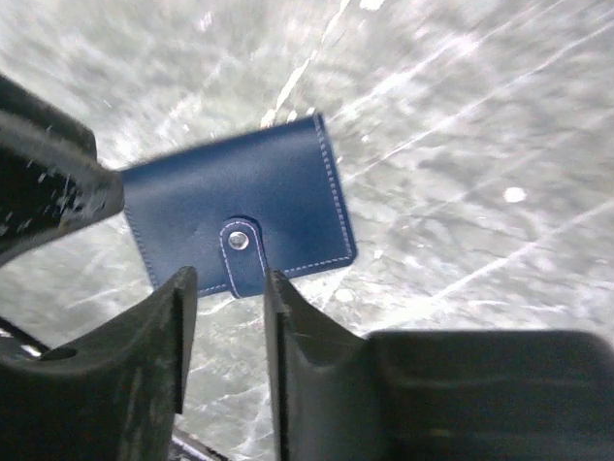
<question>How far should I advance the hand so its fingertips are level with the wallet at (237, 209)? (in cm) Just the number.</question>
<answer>5.5</answer>
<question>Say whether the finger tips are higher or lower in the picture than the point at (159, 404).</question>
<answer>Higher.</answer>
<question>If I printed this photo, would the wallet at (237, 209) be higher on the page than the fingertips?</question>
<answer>Yes.</answer>
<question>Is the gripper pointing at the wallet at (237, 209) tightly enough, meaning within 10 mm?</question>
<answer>No.</answer>
